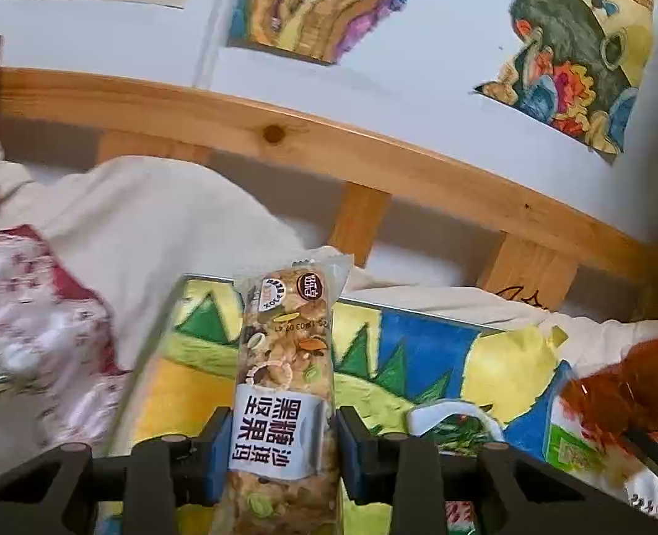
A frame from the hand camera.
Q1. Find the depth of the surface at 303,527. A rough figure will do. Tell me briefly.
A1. Estimated at 0.12 m.

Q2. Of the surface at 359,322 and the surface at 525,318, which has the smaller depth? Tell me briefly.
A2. I'd say the surface at 359,322.

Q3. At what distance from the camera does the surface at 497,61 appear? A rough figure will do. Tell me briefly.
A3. It's about 0.49 m away.

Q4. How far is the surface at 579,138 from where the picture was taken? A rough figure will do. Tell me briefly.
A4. Looks like 0.53 m.

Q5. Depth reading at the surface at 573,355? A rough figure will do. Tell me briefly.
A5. 0.42 m or so.

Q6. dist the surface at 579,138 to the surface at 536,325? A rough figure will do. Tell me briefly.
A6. Roughly 0.28 m in a straight line.

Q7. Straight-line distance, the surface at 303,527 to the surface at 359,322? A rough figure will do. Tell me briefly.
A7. About 0.28 m, straight-line.

